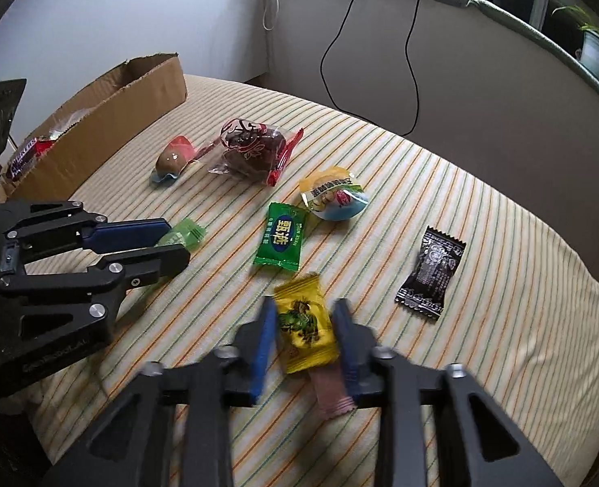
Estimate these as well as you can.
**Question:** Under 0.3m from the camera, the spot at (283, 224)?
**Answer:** Yes

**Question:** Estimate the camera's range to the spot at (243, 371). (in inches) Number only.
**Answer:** 2.8

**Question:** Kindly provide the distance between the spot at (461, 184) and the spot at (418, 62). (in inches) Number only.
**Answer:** 13.8

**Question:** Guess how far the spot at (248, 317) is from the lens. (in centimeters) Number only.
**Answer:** 12.5

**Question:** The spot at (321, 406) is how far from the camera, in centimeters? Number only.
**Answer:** 9.8

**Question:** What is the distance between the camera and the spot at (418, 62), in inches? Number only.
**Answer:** 13.4

